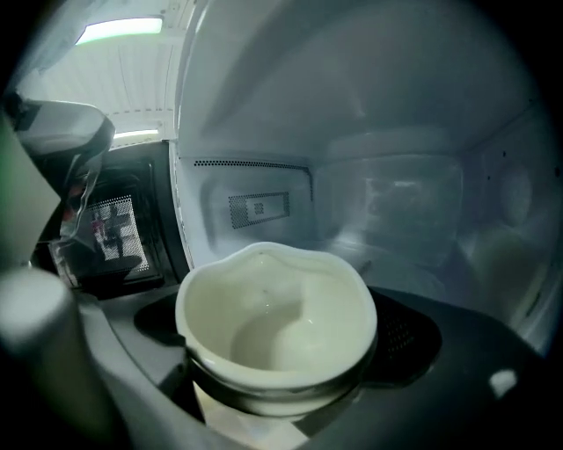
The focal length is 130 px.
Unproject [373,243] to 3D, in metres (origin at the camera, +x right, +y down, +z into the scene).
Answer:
(0.177, 0.036, 0.221)

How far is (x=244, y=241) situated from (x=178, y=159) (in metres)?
0.16

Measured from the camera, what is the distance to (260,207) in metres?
0.25

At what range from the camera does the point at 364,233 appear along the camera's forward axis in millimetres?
235

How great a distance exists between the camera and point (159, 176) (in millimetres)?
126

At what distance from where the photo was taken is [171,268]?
0.15 m

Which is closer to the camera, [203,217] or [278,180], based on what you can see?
[203,217]

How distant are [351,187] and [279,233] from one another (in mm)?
172

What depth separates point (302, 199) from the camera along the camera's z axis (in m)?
0.29

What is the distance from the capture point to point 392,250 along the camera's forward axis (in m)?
0.19

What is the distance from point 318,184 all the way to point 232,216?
192mm

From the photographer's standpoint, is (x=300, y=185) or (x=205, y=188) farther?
(x=300, y=185)

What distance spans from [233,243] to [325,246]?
176 mm

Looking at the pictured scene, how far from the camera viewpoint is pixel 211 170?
0.16 metres

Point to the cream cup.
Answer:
[277,325]

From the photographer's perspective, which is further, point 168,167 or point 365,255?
point 365,255

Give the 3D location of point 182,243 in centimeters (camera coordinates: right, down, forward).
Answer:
(-12.8, 2.6, 15.3)

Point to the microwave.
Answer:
[387,203]

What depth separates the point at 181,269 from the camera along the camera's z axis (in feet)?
0.51
